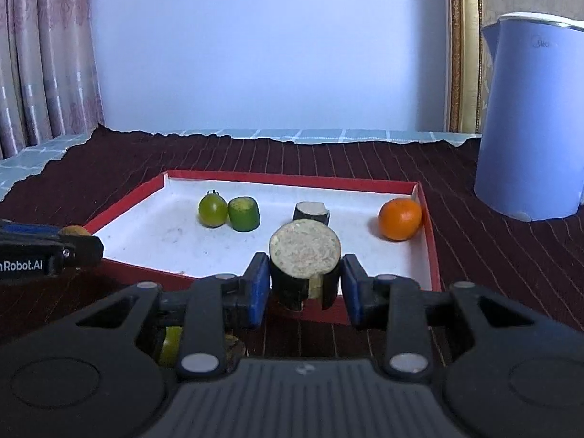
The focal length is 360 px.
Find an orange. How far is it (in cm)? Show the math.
Position in the image: (400, 217)
Edges: (400, 197), (400, 240)
Apparent span = 240 - 197 = 43 px
Real span ≈ 4.0 cm
Distance = focal length * real span / apparent span = 360 * 4.0 / 43 = 33.5 cm
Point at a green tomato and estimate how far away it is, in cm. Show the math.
Position in the image: (211, 210)
Edges: (201, 199), (224, 222)
Apparent span = sqrt((224 - 201)^2 + (222 - 199)^2) = 33 px
Real span ≈ 3.5 cm
Distance = focal length * real span / apparent span = 360 * 3.5 / 33 = 38.2 cm
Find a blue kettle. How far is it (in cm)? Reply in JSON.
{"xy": [538, 154], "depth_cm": 32.5}
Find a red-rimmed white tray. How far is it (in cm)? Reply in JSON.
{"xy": [153, 236], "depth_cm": 35.1}
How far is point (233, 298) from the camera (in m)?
0.094
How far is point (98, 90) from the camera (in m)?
1.179
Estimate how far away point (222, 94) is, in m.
1.033
